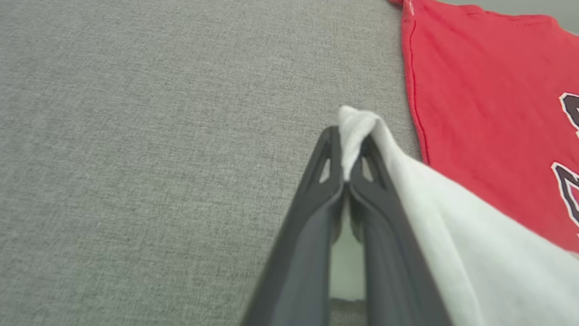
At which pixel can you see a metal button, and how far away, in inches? metal button not found
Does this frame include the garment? yes
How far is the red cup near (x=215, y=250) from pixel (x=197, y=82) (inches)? no red cup in view
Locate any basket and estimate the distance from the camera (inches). basket not visible
